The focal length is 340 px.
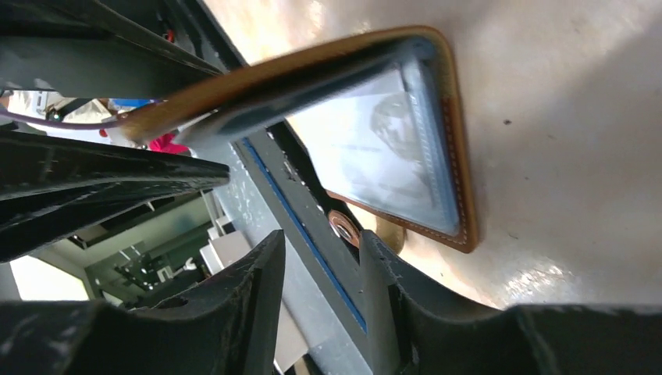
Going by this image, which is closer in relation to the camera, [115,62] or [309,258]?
[115,62]

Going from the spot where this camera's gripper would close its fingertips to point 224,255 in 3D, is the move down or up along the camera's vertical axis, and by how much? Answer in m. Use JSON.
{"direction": "down", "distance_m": 0.100}

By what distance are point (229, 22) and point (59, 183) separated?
202 mm

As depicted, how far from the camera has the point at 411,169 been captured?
0.123m

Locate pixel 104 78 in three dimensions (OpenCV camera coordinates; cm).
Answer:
(-7.2, -3.5, 10.6)

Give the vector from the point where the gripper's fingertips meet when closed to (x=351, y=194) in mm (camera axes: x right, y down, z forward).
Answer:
(15, -18, 28)

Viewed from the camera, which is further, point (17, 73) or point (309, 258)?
point (309, 258)

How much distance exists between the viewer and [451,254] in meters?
0.139

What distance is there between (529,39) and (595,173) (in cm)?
3.4

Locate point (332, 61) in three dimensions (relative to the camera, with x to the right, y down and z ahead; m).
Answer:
(0.000, -0.033, 0.086)

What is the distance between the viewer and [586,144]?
76 millimetres

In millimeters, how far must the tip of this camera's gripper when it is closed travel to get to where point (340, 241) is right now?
97

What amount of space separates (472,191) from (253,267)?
0.246 ft

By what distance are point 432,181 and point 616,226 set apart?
2.00 inches

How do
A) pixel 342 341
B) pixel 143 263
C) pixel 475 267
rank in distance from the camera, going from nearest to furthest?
pixel 475 267 < pixel 342 341 < pixel 143 263

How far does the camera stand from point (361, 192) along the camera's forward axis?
166mm

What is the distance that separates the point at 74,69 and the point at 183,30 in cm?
27.0

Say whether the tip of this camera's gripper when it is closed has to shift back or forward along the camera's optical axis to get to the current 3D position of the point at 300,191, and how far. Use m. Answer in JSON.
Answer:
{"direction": "forward", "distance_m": 0.121}

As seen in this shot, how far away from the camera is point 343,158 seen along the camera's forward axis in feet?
0.544

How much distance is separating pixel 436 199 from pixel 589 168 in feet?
0.155

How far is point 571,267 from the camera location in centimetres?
9.4

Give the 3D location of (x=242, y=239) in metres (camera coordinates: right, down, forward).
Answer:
(-0.171, 0.095, 0.647)

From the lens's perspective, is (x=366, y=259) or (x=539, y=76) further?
(x=366, y=259)

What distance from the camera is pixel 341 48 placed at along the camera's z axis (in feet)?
0.280

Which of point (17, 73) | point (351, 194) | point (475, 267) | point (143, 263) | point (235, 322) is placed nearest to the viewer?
point (235, 322)

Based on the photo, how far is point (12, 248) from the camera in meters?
0.103

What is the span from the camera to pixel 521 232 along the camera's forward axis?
103mm
